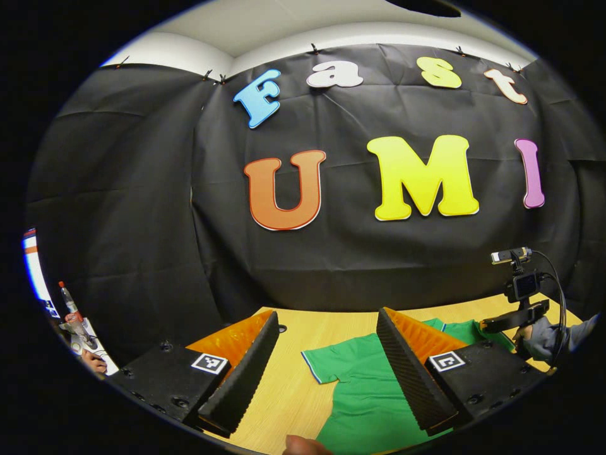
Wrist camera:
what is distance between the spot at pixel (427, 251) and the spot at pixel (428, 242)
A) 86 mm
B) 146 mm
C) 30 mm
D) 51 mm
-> C) 30 mm
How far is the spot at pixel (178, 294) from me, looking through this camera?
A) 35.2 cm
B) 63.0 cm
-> B) 63.0 cm
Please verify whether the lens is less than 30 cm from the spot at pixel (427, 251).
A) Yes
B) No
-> B) No
